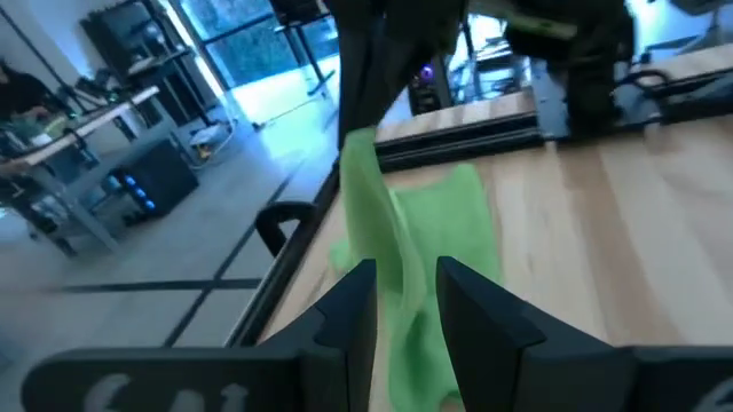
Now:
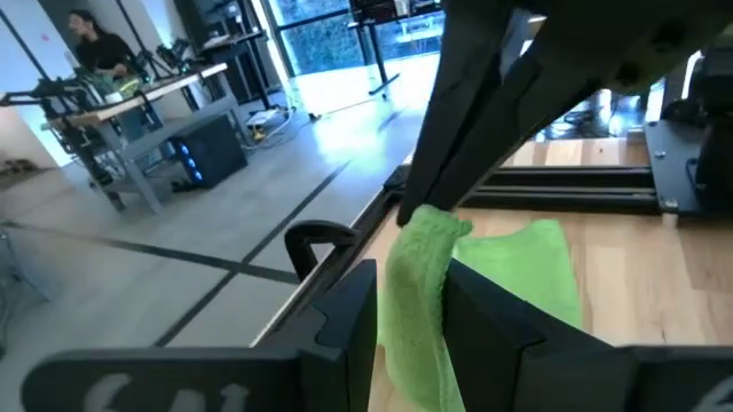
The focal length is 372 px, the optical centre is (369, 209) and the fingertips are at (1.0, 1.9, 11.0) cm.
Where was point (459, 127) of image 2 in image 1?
[356, 88]
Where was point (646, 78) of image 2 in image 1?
[449, 45]
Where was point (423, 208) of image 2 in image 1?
[352, 134]
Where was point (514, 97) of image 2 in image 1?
[380, 67]
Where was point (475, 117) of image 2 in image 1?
[364, 82]
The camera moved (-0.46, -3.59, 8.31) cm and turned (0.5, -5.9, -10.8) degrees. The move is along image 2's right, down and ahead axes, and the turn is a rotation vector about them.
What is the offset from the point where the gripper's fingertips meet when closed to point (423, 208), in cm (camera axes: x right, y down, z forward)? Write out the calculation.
Same point in image 1: (352, 134)
Lens distortion: small
Corrected for the turn = (352, 134) rotated by (-0.5, 5.9, 10.8) degrees = (404, 139)
Disparity in y = 139 − 208 = -69 px
Pixels from centre = 139 − 209 = -70 px
Depth = (focal length × move down − pixels from centre × move ahead) / disparity = (372 × (-3.59) − (-70) × 8.31) / (-69) = (-1335.48 − (-581.7)) / (-69) = -753.78 / (-69) = 10.9 cm
Right of the camera = (x − centre x) × depth / focal length = (423 − 369) × 10.9 / 372 = 1.6 cm
Down from the camera = (y − centre y) × depth / focal length = (208 − 209) × 10.9 / 372 = 0.0 cm
Offset = (right, down, depth) − fingertips = (1.6, 0.0, 10.9) − (1.0, 1.9, 11.0) = (0.6, -1.9, -0.1) cm
Would closing now pinch that exact spot? maybe
